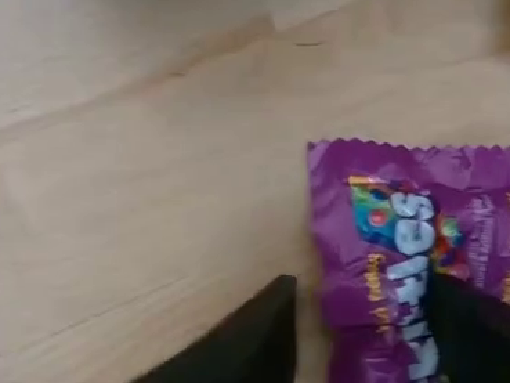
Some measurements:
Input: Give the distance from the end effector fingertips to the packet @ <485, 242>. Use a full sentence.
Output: The gap from the gripper tips to the packet @ <485, 242> is around 0.033 metres.
